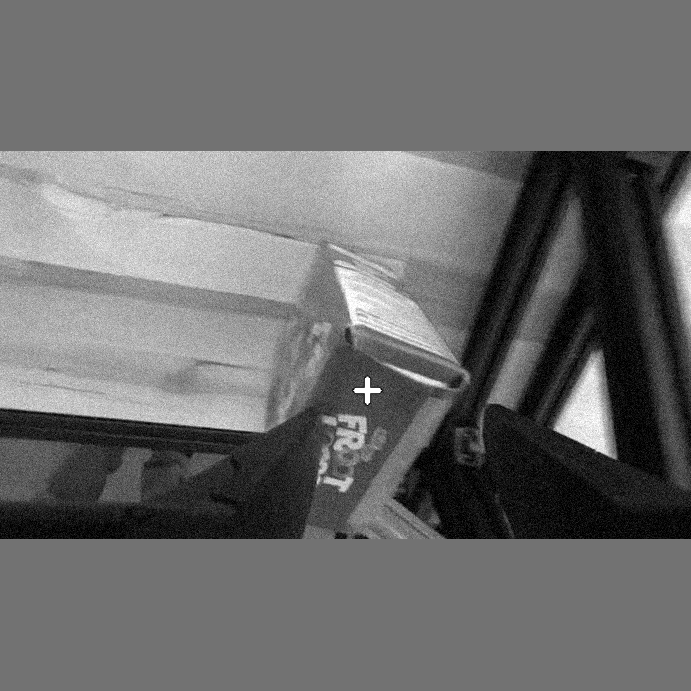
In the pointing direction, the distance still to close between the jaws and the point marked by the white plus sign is 0.2 inches.
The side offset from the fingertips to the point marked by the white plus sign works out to 0.3 inches left.
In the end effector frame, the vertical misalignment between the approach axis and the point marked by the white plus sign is 0.3 inches up.
